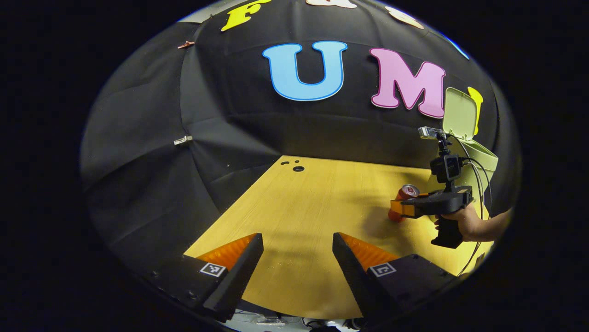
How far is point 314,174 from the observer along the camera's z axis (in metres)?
0.634

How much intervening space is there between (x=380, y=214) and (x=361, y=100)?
470 millimetres

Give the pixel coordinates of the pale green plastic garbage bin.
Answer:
(482, 161)

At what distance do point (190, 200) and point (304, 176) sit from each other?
608 mm

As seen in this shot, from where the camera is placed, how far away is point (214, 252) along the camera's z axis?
9.7 centimetres

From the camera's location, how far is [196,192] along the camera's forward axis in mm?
647

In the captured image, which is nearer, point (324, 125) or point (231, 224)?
point (231, 224)

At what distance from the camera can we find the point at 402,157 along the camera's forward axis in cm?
56.2

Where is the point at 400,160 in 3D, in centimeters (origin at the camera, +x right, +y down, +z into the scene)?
(50.5, -5.5, 57.8)

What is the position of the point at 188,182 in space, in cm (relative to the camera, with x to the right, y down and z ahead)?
(-53.8, 7.2, 60.6)

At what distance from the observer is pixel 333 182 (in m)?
0.571

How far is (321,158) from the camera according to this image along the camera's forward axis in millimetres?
781

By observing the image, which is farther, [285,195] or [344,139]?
[344,139]

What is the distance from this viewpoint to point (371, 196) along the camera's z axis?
18.75 inches

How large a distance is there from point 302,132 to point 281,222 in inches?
17.60

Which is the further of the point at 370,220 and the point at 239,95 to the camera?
the point at 239,95

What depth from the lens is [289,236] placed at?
1.151 feet

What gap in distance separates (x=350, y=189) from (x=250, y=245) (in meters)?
0.476
